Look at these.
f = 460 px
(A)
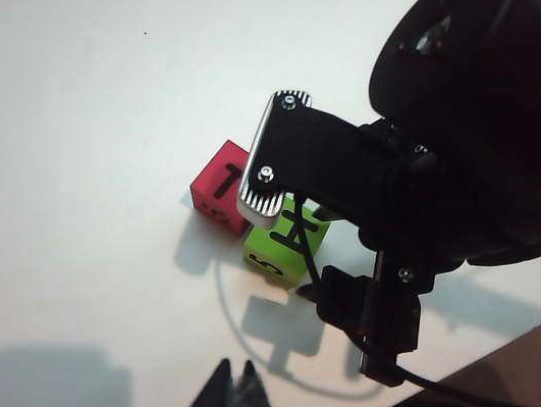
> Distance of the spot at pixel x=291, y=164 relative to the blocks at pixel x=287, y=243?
Best guess: 13.4 cm.
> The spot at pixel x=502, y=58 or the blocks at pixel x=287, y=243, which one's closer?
the spot at pixel x=502, y=58
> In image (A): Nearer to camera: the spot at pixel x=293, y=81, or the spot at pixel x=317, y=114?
The spot at pixel x=317, y=114 is the nearer one.
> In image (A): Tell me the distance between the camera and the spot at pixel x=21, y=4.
Close to 46.2 cm.
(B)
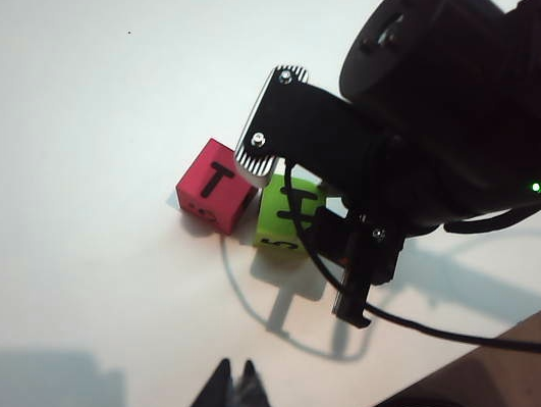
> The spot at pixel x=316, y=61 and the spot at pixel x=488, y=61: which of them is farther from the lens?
Farther: the spot at pixel x=316, y=61
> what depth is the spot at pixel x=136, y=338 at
It's 36.6 cm away.
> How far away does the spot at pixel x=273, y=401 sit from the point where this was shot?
About 35.9 cm.
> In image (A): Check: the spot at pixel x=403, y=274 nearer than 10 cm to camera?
No.
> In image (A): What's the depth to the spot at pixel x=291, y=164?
Depth: 22.2 cm.
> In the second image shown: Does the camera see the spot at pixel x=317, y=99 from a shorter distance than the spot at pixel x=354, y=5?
Yes.
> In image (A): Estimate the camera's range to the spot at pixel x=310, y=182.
The camera is 22.2 cm from the spot at pixel x=310, y=182.
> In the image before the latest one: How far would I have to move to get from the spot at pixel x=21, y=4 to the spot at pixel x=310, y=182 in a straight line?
Estimated: 40.4 cm.
